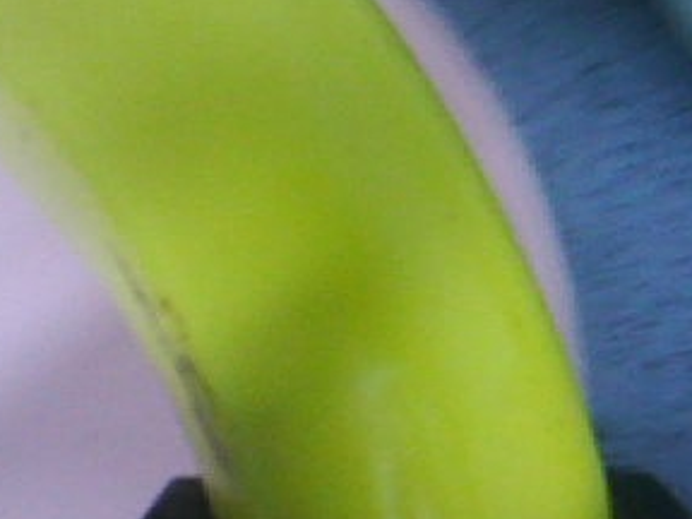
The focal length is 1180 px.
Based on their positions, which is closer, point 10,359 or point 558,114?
point 10,359

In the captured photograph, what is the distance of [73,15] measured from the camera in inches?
3.42

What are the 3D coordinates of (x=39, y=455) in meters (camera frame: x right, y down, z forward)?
(-0.047, 0.030, 0.184)

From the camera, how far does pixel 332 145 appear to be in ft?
0.283

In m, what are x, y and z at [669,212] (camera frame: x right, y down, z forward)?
(0.057, -0.008, 0.207)

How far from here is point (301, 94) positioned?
0.087 m

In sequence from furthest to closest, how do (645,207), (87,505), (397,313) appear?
(645,207) → (87,505) → (397,313)

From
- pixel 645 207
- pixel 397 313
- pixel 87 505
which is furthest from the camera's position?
pixel 645 207

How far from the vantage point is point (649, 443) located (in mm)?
197

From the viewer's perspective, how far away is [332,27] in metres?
0.089

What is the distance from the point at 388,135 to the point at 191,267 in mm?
17

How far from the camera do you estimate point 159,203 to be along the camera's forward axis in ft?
0.286

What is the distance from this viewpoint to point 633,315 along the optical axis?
0.662ft

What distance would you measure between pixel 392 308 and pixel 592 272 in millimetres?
124

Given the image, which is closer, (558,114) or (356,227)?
(356,227)

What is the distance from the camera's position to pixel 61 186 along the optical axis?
0.299 feet

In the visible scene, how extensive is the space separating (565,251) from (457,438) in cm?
12.2

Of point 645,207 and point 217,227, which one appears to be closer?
point 217,227

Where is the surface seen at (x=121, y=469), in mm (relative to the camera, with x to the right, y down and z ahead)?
(-35, 32, 185)

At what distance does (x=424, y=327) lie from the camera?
85 mm

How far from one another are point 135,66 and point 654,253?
0.451 feet
